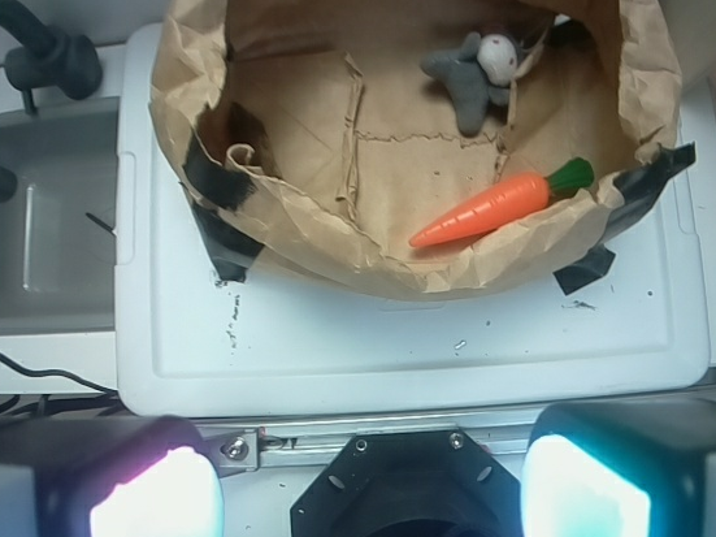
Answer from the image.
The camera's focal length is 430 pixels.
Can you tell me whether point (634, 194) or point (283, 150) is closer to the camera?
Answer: Point (634, 194) is closer to the camera.
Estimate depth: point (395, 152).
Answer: Looks like 30.3 cm.
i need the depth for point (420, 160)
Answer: It's about 30.2 cm away.
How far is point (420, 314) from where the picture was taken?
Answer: Approximately 28.6 cm.
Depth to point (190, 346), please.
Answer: That's 28.4 cm.
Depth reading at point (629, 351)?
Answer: It's roughly 28.0 cm from the lens.
